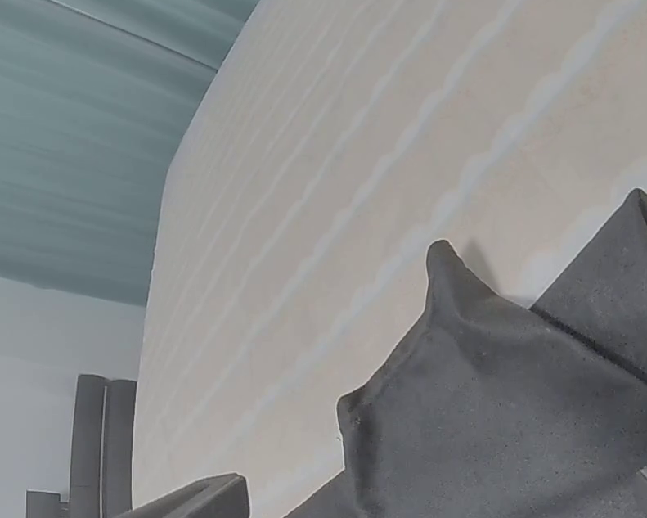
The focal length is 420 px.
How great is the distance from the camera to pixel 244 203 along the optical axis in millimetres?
571

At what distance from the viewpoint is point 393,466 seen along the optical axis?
0.211 metres

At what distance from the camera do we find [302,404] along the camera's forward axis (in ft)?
1.049

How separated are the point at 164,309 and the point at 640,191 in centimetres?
91.9

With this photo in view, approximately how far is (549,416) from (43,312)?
9.382 feet

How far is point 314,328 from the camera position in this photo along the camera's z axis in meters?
0.329

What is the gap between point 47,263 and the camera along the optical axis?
229.7 cm

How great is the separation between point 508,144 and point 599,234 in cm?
8.2

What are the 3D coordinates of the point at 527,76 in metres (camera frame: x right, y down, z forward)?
(0.107, -0.102, 0.203)

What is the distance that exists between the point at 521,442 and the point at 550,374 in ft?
0.104

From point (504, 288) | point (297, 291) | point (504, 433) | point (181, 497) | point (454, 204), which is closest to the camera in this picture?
point (181, 497)

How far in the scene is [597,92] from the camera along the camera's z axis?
16.3 centimetres

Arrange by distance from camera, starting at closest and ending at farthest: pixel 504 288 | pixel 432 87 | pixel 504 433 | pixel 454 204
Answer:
pixel 504 433
pixel 504 288
pixel 454 204
pixel 432 87

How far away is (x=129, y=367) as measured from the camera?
251.1cm

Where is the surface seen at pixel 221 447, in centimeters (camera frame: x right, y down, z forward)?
(-12.0, 20.5, 45.2)

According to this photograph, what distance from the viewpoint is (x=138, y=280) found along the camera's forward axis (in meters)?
2.509

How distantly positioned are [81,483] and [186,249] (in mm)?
1750

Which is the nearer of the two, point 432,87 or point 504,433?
point 504,433

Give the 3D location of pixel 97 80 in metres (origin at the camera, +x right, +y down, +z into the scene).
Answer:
(-0.898, -0.674, 1.541)

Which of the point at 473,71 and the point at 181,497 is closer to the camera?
the point at 181,497

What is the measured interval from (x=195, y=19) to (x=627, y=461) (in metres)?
1.671

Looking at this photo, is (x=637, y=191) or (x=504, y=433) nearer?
(x=637, y=191)

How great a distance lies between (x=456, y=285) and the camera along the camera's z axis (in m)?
0.193
